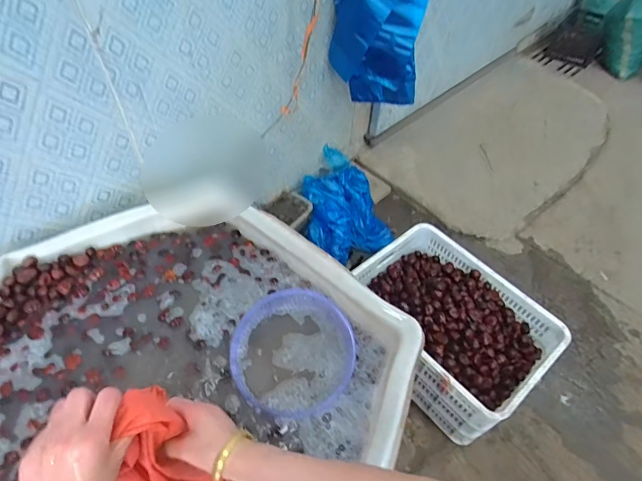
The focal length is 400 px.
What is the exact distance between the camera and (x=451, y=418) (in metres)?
1.320

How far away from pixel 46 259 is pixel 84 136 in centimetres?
35.5

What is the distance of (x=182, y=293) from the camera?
107.8cm

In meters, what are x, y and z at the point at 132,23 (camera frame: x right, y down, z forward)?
(-0.477, -0.550, 1.015)

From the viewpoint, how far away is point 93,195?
4.048 feet

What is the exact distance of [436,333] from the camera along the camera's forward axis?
1280mm

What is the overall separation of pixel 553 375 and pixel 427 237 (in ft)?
2.365

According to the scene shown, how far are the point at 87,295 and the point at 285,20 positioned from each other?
1056 mm

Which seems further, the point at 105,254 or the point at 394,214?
the point at 394,214

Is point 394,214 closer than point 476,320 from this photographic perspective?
No

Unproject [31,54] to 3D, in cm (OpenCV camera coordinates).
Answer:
(-65.5, -42.1, 90.8)

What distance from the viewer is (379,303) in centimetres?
95.2

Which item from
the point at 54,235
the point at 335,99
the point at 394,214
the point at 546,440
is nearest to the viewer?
the point at 54,235

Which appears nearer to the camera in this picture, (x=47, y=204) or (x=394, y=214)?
(x=47, y=204)

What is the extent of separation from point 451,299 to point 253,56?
1051 millimetres

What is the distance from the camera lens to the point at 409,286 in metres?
1.427

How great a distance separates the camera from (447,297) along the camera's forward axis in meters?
1.369

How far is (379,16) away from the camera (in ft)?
4.388

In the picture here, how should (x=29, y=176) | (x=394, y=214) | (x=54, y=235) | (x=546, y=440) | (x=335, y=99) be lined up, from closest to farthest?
(x=29, y=176) < (x=54, y=235) < (x=546, y=440) < (x=335, y=99) < (x=394, y=214)

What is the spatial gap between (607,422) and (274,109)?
1682mm

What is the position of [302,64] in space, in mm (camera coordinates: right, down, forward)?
(-67, -641, 1458)

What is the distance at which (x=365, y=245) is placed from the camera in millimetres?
1901

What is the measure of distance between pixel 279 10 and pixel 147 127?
1.867 feet
